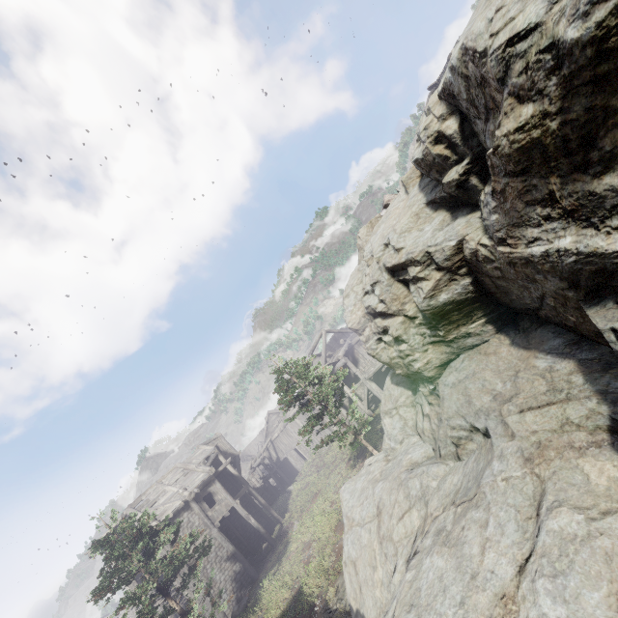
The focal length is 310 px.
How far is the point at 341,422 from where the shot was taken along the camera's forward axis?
635 inches

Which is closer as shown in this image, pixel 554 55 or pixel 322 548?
pixel 554 55

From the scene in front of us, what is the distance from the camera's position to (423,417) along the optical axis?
8.98 meters

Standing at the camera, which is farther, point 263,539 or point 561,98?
point 263,539

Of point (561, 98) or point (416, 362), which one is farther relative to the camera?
point (416, 362)

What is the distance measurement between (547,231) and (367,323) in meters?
6.26

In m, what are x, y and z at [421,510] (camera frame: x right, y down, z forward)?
(2.50, 4.48, 6.87)

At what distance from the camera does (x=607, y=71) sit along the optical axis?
223 cm

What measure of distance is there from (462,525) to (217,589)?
23066 mm

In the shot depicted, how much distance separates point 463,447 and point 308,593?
1029 centimetres

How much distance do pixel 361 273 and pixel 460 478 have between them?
5.93 meters

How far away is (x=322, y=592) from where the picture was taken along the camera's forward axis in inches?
454

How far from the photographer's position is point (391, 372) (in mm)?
12078

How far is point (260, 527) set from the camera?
2359cm

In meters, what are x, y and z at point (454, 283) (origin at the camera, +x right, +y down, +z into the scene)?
(2.82, -0.50, 6.00)

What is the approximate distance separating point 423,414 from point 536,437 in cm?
438

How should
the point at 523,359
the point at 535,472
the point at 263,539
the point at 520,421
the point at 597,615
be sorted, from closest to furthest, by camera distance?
the point at 597,615 < the point at 535,472 < the point at 520,421 < the point at 523,359 < the point at 263,539

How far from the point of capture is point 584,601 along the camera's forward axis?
3100 millimetres

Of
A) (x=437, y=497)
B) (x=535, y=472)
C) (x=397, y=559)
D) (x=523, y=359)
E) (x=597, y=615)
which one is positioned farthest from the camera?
(x=397, y=559)

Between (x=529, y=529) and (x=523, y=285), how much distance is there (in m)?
3.30

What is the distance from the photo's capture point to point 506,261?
4254 mm

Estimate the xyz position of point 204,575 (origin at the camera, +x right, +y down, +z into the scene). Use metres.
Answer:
(-6.92, 17.65, 20.42)

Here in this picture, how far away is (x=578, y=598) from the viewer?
3.14m
